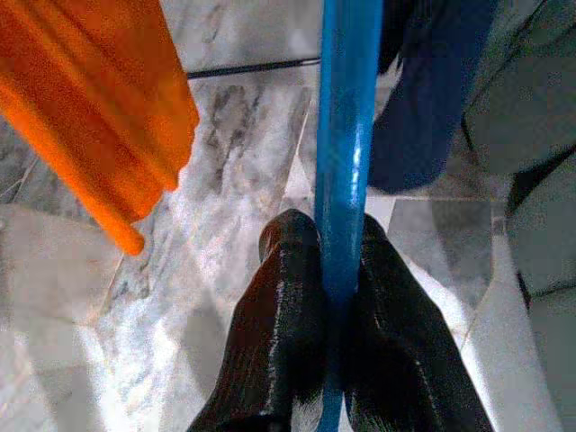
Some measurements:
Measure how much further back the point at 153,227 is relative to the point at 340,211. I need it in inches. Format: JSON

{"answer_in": 28.0}

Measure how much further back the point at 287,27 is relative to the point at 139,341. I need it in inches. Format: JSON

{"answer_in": 8.6}

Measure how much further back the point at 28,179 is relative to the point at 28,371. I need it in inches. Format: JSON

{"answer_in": 5.0}

